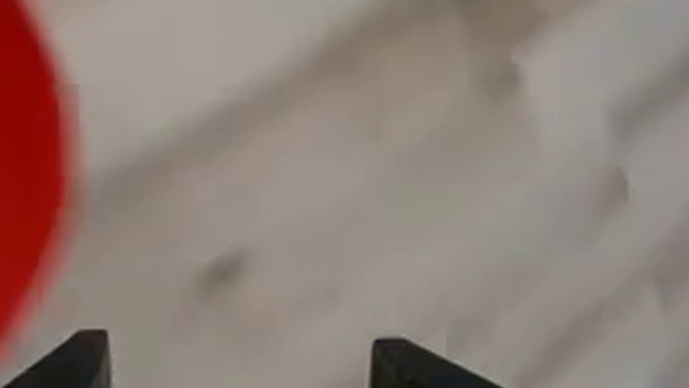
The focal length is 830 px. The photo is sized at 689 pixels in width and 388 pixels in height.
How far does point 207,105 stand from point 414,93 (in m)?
0.09

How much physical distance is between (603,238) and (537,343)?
0.06 m

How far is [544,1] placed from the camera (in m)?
0.35

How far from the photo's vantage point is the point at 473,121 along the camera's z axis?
1.083ft

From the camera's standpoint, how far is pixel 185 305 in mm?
252

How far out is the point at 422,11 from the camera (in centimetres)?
30.9

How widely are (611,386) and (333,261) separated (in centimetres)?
17.0

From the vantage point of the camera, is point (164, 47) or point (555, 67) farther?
point (555, 67)

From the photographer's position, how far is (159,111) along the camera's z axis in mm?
243

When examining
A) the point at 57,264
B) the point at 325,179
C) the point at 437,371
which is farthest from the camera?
the point at 325,179

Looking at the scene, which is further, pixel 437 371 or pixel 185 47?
pixel 185 47

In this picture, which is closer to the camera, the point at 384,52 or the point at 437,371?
the point at 437,371

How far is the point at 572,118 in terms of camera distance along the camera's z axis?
0.37 meters

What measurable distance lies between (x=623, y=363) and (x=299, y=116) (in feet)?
0.68

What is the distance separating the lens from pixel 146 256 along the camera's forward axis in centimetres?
24.3

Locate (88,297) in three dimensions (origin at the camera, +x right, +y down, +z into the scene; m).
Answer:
(-0.074, 0.030, 0.231)

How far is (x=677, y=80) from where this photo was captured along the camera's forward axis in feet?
1.35

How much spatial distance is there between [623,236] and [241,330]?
199 mm

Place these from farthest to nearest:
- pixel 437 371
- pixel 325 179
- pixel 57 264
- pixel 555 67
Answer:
pixel 555 67, pixel 325 179, pixel 57 264, pixel 437 371

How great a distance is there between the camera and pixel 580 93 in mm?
369

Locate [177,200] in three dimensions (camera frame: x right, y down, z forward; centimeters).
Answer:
(-5.1, 0.2, 24.9)

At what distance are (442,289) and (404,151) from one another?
5.5 centimetres

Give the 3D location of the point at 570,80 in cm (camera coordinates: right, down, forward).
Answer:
(8.9, -4.6, 36.5)
